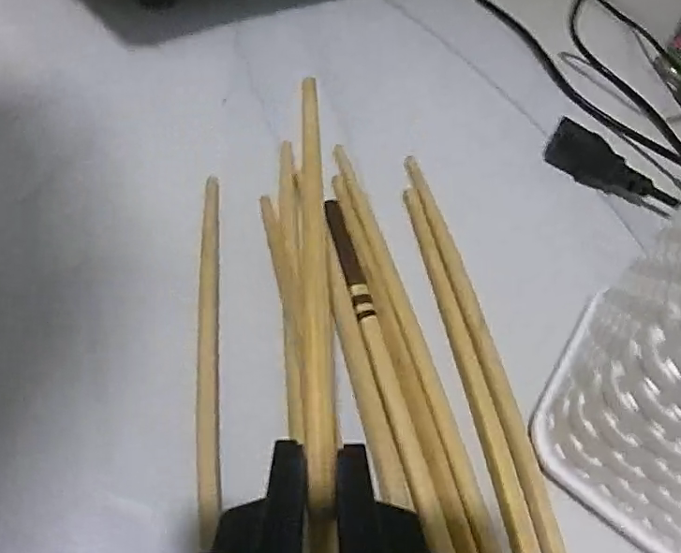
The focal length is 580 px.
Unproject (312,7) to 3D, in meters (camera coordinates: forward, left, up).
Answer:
(0.331, 0.016, 0.168)

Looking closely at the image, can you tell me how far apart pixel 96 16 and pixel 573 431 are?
314mm

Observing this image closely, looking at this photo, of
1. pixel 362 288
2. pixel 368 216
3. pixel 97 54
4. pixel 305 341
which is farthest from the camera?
pixel 97 54

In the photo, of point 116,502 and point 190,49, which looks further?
point 190,49

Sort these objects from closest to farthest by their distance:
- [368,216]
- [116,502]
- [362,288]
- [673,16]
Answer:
[116,502] < [362,288] < [368,216] < [673,16]

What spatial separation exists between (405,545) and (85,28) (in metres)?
0.303

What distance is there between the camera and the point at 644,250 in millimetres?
267

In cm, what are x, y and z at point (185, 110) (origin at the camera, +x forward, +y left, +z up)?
(24.8, 7.0, 7.6)

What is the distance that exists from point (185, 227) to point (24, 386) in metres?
0.084

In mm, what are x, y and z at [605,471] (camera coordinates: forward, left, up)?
(163, -86, -61)

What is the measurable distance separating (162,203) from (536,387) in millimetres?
157

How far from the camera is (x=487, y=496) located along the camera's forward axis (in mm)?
173

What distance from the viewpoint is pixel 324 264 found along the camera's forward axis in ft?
0.650

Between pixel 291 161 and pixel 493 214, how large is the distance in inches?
3.63

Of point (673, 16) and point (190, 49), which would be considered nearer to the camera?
point (190, 49)

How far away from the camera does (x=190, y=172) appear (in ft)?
0.742

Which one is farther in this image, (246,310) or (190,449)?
(246,310)

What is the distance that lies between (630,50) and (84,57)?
0.431m

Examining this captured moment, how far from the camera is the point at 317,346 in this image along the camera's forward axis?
17.9 centimetres

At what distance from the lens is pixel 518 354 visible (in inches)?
8.25

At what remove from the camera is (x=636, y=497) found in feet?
0.522

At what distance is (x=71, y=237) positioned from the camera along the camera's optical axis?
195 mm

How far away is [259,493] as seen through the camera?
0.520ft
